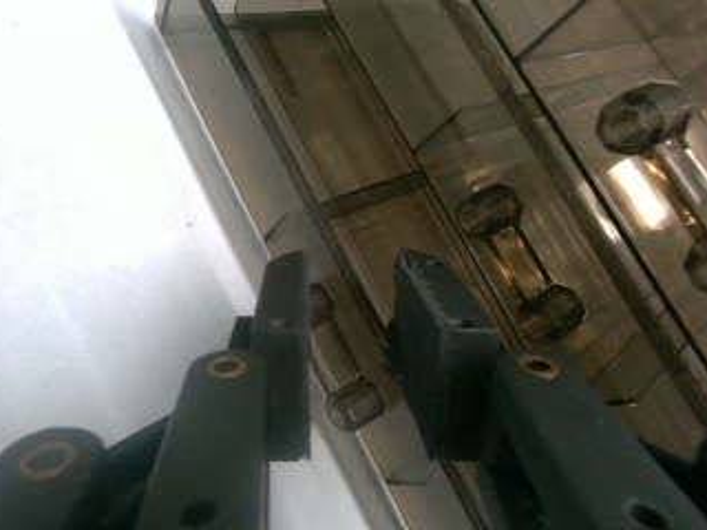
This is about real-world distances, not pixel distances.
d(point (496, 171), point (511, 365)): 2.0 in
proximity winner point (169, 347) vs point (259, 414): point (259, 414)
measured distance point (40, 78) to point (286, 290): 3.8 in
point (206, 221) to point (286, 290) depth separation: 1.5 in
